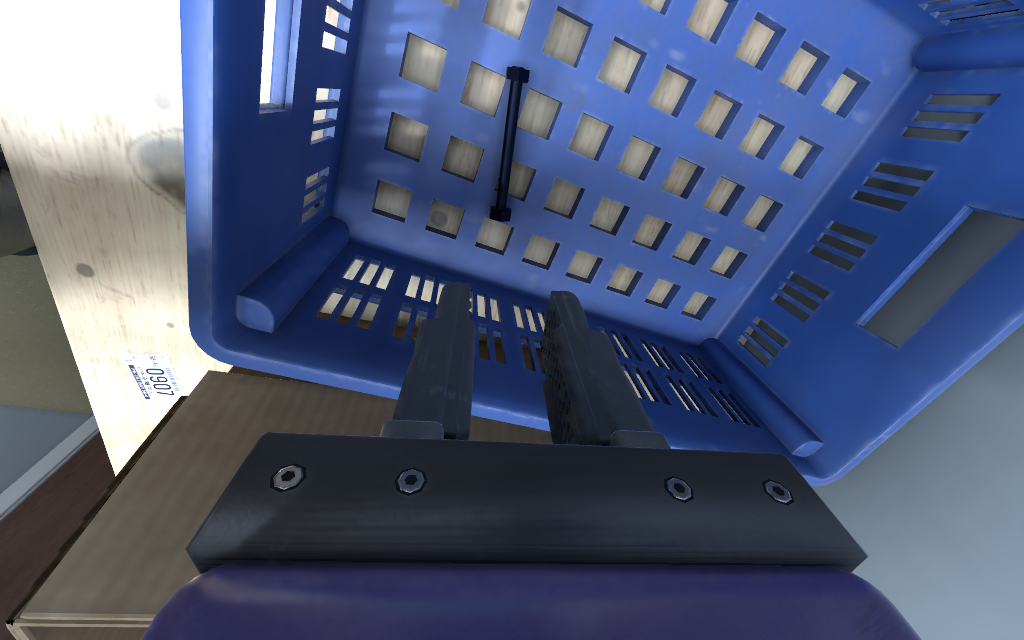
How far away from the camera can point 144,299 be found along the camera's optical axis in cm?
32.8

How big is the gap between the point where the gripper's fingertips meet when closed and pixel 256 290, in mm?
126

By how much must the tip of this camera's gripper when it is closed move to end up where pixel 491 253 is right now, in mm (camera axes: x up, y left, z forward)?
(56, 16, 170)

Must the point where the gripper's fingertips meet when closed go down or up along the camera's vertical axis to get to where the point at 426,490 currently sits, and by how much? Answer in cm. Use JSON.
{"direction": "down", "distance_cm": 2.7}

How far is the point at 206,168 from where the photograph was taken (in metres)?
0.13

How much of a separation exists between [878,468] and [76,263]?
647mm

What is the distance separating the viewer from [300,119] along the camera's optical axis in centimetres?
19.0

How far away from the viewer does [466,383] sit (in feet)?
0.31

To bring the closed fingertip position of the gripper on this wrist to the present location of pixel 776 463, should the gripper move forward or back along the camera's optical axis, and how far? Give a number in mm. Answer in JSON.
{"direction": "back", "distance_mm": 84}

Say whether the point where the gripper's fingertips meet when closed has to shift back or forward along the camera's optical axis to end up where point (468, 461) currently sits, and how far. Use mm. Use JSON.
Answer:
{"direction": "back", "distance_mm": 91}

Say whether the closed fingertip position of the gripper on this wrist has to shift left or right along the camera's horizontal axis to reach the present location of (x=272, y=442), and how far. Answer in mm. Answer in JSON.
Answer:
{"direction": "left", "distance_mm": 37}

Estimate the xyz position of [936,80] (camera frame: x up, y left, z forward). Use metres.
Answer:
(0.170, -0.301, 0.269)

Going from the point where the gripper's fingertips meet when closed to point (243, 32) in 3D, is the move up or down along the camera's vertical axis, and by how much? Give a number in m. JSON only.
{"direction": "up", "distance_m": 0.095}

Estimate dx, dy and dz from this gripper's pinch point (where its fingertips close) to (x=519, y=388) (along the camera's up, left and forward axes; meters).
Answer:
(-0.041, -0.006, 0.069)

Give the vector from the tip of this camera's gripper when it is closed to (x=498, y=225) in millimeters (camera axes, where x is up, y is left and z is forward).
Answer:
(80, 10, 171)

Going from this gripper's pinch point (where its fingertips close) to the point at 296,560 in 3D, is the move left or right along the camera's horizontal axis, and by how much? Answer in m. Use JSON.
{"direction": "left", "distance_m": 0.026}

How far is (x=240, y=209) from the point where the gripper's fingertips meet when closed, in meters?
0.12

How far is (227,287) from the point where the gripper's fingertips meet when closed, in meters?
0.12

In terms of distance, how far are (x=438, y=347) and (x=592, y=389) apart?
43 mm

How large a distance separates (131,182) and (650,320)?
442 millimetres
